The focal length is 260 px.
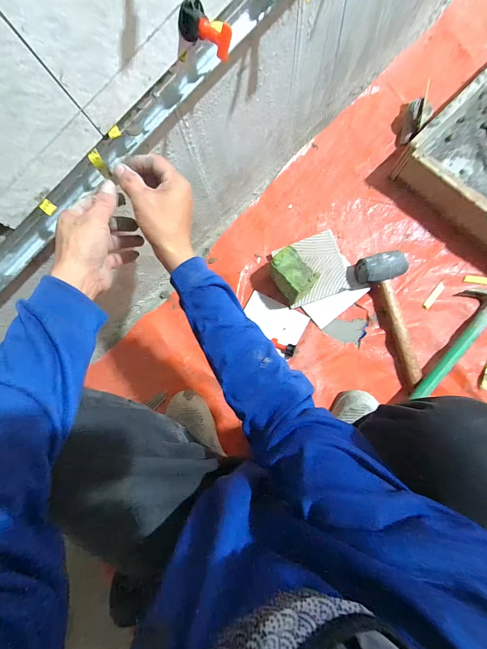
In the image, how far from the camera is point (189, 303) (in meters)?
0.308

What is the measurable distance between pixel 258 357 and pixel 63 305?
0.673ft

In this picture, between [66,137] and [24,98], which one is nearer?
[24,98]

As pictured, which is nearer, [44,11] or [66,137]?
[44,11]

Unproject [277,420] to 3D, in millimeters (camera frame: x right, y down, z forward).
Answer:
(38, 107, 294)

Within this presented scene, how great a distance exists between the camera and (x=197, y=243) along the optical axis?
2.162ft

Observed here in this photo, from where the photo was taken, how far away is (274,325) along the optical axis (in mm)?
625

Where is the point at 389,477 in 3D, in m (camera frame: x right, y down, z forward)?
(0.124, 0.130, 0.223)

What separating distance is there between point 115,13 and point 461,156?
0.710 m

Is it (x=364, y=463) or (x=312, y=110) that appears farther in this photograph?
(x=312, y=110)

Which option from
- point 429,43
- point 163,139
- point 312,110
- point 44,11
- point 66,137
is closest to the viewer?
point 44,11

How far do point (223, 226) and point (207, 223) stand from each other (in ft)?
0.164

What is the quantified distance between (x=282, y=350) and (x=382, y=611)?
451 millimetres

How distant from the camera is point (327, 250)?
615 millimetres

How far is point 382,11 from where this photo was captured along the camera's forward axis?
20.28 inches

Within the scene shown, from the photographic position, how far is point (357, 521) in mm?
214

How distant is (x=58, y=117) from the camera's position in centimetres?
25.9

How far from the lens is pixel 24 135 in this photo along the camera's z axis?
0.252 meters

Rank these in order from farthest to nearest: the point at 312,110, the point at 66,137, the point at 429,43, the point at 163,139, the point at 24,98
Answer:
the point at 429,43
the point at 312,110
the point at 163,139
the point at 66,137
the point at 24,98

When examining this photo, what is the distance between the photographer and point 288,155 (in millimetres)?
644

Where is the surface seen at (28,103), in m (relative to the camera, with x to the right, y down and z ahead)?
(-0.194, -0.200, 0.238)

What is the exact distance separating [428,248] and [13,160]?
28.93 inches

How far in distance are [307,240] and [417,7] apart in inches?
21.58
